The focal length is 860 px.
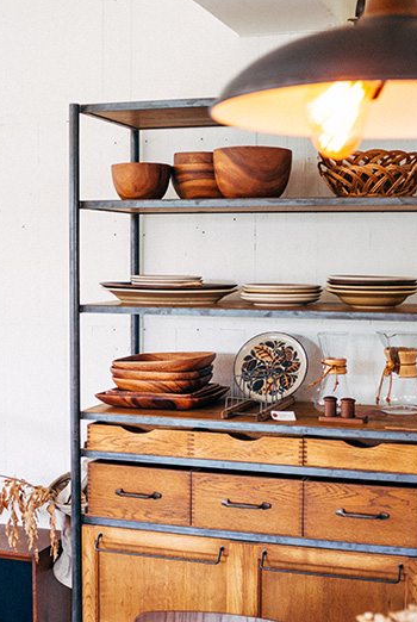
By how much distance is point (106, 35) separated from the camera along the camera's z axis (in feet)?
10.1

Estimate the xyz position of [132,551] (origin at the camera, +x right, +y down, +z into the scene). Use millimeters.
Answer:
(-228, 722, 2583)

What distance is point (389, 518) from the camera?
2.35m

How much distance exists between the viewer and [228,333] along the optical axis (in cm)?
298

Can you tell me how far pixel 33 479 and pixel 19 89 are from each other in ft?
4.77

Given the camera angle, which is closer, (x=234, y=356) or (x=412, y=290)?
(x=412, y=290)

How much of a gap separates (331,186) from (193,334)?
0.78 m

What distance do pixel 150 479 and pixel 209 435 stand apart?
0.74ft

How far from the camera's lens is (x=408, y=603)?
2325mm

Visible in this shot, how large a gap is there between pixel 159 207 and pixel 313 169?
23.1 inches

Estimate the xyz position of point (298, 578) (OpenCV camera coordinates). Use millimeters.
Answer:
(252, 751, 2412)

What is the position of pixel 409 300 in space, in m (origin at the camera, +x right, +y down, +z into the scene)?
(0.66, -0.03, 2.85)

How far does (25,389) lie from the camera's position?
322 cm

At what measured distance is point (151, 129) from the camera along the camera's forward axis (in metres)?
3.03

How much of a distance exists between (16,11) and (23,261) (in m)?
0.92

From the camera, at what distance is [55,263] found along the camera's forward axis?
316 cm

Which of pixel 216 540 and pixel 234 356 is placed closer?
pixel 216 540

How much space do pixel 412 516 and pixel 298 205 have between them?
0.91 m

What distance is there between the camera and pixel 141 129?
3.04 m

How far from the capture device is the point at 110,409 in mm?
2709

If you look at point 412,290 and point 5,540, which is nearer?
point 412,290
